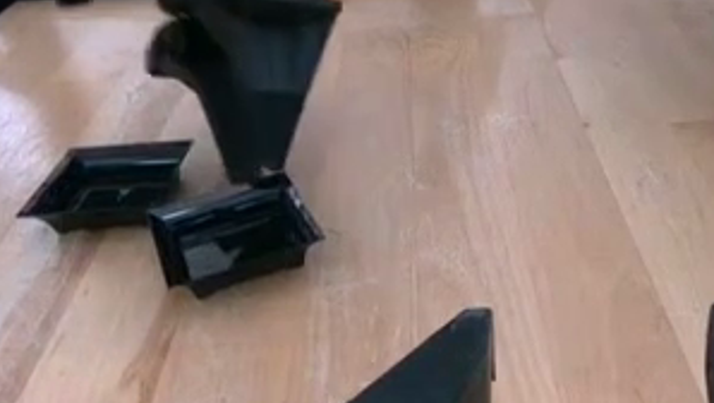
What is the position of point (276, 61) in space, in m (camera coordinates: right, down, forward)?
(-0.032, -0.059, 0.342)

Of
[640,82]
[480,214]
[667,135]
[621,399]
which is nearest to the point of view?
[621,399]

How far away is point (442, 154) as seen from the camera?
1.334ft

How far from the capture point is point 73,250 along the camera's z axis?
1.229ft

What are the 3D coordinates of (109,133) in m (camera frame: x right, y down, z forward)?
(-0.136, -0.039, 0.473)

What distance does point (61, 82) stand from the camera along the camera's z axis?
0.544 meters

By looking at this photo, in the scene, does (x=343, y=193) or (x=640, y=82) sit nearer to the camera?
(x=343, y=193)

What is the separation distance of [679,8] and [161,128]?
36.9cm

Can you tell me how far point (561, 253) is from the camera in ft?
1.055

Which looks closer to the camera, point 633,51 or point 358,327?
point 358,327

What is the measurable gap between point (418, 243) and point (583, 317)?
0.281 feet

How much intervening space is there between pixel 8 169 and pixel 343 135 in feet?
0.574

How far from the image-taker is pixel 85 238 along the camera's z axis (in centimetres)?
38.1

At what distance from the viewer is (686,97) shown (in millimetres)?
426

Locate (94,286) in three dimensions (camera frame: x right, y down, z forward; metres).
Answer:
(-0.106, 0.035, 0.350)

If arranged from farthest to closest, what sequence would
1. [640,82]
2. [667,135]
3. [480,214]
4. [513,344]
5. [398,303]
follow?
[640,82] → [667,135] → [480,214] → [398,303] → [513,344]

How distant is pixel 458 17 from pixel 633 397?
14.99 inches

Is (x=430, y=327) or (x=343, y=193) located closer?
(x=430, y=327)

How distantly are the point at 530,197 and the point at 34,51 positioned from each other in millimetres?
403

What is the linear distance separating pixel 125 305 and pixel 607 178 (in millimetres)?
221

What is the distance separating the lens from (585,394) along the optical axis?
256 mm

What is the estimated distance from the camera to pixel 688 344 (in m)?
0.266

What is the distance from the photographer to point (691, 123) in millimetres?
399
